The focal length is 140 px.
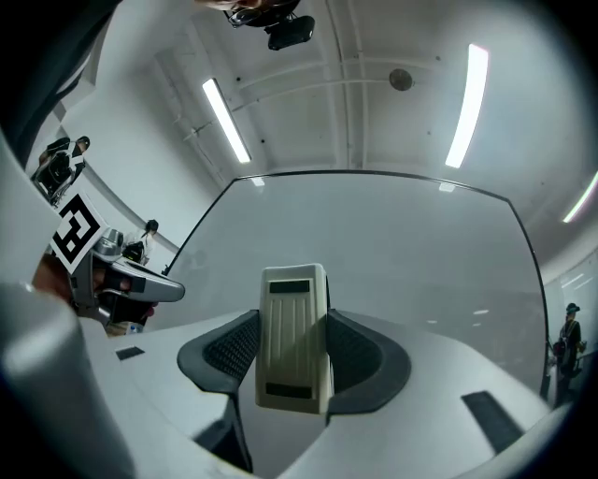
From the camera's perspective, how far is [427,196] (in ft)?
1.016

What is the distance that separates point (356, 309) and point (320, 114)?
2290 millimetres

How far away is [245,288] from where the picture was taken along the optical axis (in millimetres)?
298

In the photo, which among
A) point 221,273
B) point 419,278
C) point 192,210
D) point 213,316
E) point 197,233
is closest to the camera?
point 419,278

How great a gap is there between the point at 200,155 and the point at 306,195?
10.275ft

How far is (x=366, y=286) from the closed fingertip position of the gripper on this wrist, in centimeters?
18.9

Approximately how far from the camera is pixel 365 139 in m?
1.630

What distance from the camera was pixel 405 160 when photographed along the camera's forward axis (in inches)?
69.97

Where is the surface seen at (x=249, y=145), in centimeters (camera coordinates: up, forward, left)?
(160.3, 210.3, 83.5)

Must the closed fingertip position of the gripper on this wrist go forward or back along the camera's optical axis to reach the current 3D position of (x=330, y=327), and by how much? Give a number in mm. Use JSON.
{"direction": "back", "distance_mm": 23}

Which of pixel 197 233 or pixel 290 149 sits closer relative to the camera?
pixel 197 233

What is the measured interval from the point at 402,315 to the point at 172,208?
3269mm

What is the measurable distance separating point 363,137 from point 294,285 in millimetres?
2274

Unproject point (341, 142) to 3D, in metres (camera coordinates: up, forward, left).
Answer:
(1.372, 1.747, -0.610)

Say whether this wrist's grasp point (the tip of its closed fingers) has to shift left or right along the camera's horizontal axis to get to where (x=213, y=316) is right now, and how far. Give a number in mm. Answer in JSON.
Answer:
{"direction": "left", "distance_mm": 190}

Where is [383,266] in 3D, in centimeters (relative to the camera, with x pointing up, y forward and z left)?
(-5.3, 24.9, -16.5)

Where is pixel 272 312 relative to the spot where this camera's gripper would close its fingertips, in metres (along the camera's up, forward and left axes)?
(0.001, -0.013, 0.012)

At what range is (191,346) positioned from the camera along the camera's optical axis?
44 millimetres

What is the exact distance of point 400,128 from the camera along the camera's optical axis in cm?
143.9

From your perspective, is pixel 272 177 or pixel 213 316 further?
pixel 272 177

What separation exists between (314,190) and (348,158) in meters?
1.938

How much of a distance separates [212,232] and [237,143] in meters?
1.787

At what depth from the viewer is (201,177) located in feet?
8.272

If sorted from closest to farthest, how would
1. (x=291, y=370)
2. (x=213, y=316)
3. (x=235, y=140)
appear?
(x=291, y=370)
(x=213, y=316)
(x=235, y=140)

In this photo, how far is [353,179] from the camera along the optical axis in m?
0.421

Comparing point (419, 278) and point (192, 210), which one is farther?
point (192, 210)

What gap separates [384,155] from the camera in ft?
6.081
